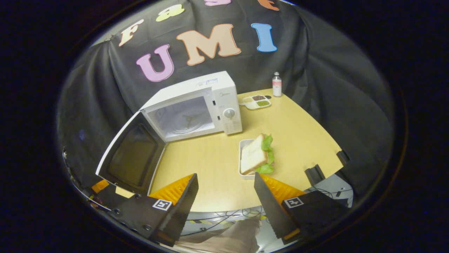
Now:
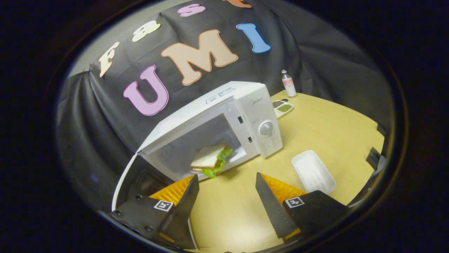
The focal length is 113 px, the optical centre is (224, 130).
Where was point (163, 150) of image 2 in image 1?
[158, 113]
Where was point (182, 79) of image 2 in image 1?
[188, 60]
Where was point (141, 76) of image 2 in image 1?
[155, 51]
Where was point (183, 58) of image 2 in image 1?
[193, 44]
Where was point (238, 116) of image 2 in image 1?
[213, 100]
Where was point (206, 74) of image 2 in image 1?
[208, 60]
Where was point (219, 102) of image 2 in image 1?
[202, 89]
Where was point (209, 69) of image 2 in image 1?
[212, 56]
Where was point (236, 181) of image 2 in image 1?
[202, 145]
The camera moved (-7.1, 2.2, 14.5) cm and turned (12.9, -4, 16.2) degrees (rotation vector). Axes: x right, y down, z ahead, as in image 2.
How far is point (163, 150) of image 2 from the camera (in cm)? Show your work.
Same point in image 1: (158, 113)
Lens distortion: too large to triangulate
Depth by eye ≈ 39.9 cm
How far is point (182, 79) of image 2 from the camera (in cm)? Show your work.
Same point in image 1: (188, 60)
Lens distortion: too large to triangulate
Depth by eye ≈ 53.5 cm
